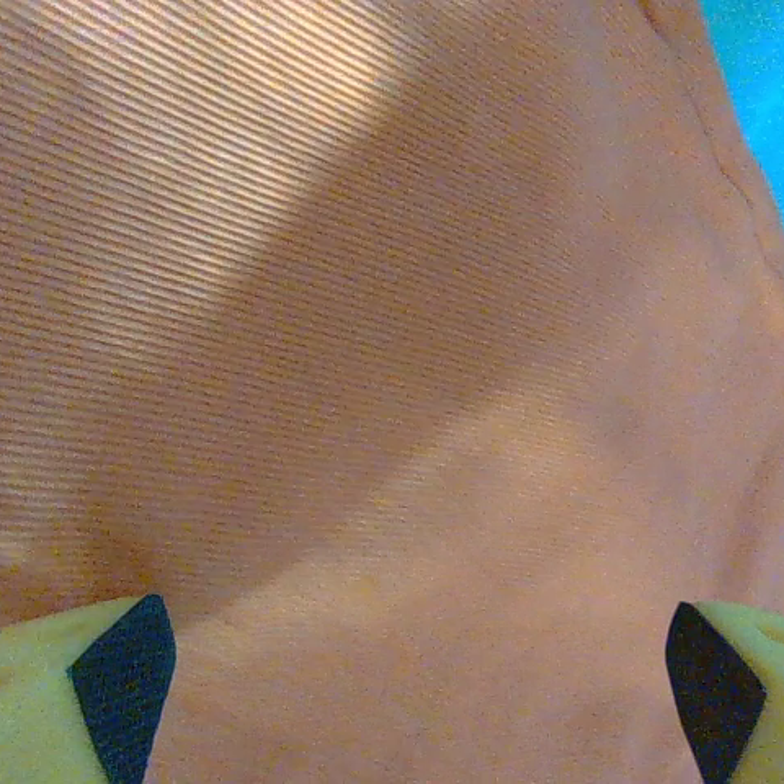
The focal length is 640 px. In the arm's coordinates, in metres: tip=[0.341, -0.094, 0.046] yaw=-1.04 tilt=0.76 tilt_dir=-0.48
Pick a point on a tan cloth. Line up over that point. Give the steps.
Tan cloth: at (386, 334)
Spot straight below the gripper: (318, 534)
Error right in the picture ≈ 0.014 m
Error up in the picture ≈ 0.036 m
Picture right, in the arm's axes = (cos(yaw), sin(yaw)) = (cos(-1.04), sin(-1.04)) = (0.506, -0.862)
Picture up, in the arm's axes = (-sin(yaw), cos(yaw)) = (0.862, 0.506)
Move = error right · picture right + error up · picture up = 0.014 · (0.506, -0.862) + 0.036 · (0.862, 0.506) = (0.038, 0.006) m
Goal = tip + move = (0.341, -0.094) + (0.038, 0.006) = (0.379, -0.088) m
Length of the move = √(0.038² + 0.006²) = 0.038 m
Lined up already (within 0.02 m)? 0.038 ≥ 0.02, so no
